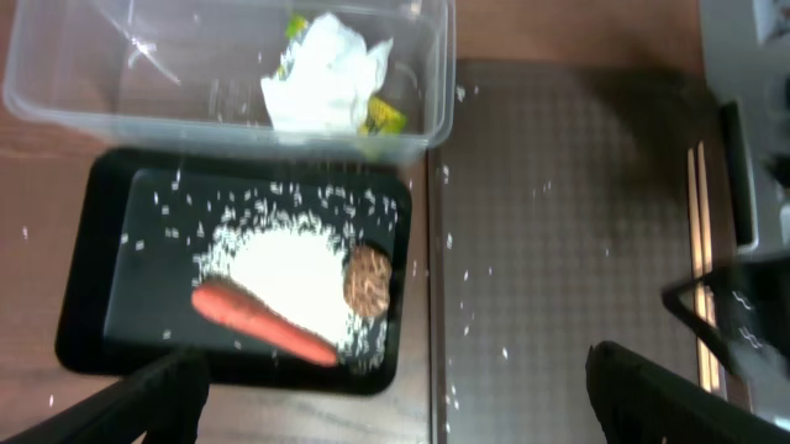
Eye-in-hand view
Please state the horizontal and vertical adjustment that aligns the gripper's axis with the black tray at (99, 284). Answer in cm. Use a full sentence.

The sideways and vertical offset from the gripper's axis to the black tray at (99, 284) is 26cm to the left and 13cm down.

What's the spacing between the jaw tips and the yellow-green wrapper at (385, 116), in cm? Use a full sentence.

Measured from the fingertips, the yellow-green wrapper at (385, 116) is 32cm away.

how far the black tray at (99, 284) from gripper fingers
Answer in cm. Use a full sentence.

The black tray at (99, 284) is located 36cm from the end effector's fingertips.

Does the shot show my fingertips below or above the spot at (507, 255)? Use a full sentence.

In the shot, the fingertips are below the spot at (507, 255).

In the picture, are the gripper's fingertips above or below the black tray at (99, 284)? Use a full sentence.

In the picture, the gripper's fingertips are below the black tray at (99, 284).

